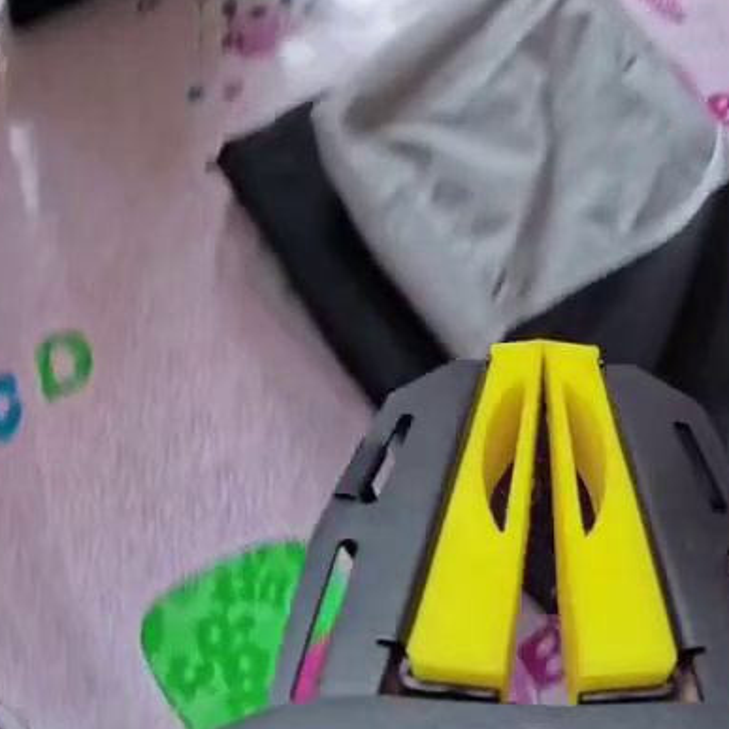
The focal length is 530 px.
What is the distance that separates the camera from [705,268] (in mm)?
262

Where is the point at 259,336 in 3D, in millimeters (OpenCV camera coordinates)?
(-65, -17, 329)

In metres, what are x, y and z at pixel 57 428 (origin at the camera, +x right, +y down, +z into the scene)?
(-0.194, 0.038, 0.310)

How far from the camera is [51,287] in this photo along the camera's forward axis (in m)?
0.33

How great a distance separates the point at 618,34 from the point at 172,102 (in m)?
0.32

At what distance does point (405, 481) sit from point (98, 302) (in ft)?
1.01

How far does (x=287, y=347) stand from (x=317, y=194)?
0.303ft

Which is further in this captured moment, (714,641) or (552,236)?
(552,236)

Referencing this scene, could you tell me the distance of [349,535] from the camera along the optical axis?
3.21 inches

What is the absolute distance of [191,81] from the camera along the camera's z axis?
368 millimetres

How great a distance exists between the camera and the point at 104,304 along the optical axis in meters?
0.33

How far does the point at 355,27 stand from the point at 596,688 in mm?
447

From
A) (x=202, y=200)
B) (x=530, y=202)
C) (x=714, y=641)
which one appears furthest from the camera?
(x=202, y=200)

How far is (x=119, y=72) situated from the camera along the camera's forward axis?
0.37m

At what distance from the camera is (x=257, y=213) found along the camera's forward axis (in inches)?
11.46

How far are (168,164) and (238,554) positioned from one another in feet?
0.84

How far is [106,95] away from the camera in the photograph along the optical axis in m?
0.37

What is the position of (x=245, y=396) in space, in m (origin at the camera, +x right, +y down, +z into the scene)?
(-0.072, 0.019, 0.321)

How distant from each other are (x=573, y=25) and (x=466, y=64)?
0.08 meters

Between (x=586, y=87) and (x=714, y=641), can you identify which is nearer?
(x=714, y=641)

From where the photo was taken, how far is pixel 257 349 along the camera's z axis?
1.074 ft

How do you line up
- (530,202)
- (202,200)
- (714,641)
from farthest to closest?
(202,200)
(530,202)
(714,641)
